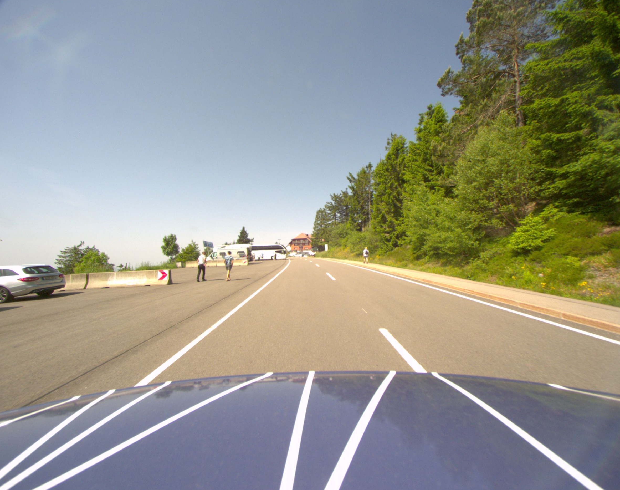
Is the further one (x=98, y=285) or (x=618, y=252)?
(x=98, y=285)

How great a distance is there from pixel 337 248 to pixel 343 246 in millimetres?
5212

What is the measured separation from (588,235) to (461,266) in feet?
18.1

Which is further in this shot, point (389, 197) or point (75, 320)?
point (389, 197)

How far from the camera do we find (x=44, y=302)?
31.6ft

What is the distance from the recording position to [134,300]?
9123 millimetres

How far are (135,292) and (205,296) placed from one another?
15.2 feet

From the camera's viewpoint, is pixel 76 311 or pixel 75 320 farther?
pixel 76 311

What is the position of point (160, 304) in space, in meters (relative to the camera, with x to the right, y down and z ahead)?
(-5.13, 2.06, 8.19)

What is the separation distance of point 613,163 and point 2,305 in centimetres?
2247

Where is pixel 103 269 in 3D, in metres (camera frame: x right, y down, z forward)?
(-17.70, 2.11, 20.62)

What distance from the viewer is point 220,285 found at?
41.7 ft

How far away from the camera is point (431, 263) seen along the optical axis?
17.3 m

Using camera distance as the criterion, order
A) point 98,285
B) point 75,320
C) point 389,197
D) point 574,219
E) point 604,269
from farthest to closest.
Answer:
point 389,197 > point 98,285 > point 574,219 > point 604,269 > point 75,320

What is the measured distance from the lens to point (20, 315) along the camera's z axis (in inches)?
298

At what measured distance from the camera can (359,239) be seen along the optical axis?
37.4m

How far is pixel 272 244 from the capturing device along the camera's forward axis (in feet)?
173

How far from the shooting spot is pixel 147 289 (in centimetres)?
1230

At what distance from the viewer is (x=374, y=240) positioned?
121 feet

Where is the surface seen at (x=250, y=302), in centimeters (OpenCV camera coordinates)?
(-200, 195, 805)

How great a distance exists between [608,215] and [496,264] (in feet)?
13.0

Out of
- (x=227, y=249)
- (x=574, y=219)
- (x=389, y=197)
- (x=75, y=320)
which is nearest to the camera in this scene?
(x=75, y=320)

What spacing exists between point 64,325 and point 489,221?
18.5 meters
